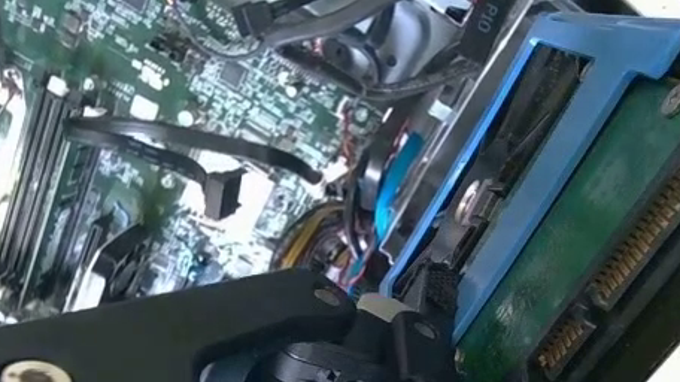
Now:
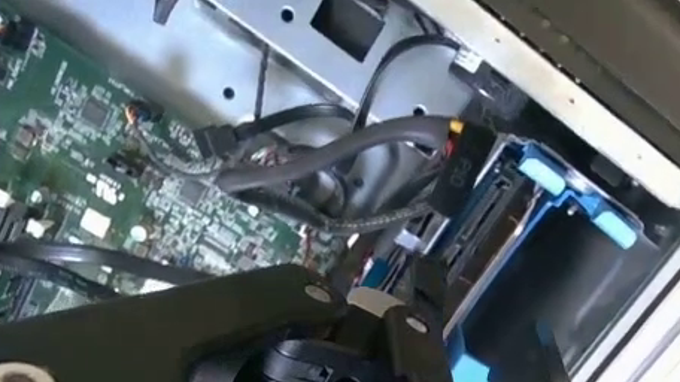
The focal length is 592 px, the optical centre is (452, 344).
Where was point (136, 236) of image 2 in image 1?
[183, 121]
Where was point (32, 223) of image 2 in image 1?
[87, 110]
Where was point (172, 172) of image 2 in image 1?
[212, 55]
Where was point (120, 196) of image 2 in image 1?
[165, 81]
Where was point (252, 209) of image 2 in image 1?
[290, 90]
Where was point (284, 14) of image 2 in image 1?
out of view
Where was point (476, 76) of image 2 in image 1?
out of view
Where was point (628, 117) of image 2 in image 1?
out of view
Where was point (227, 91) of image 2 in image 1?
out of view
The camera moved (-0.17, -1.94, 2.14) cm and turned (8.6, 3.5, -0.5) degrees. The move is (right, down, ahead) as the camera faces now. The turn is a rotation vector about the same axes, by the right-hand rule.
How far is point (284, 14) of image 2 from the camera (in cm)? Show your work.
Match in image 1: out of view, so can't triangulate
Depth by eye ≈ 22.9 cm
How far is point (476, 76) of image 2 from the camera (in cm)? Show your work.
Match in image 1: out of view, so can't triangulate
Depth by eye ≈ 19.9 cm
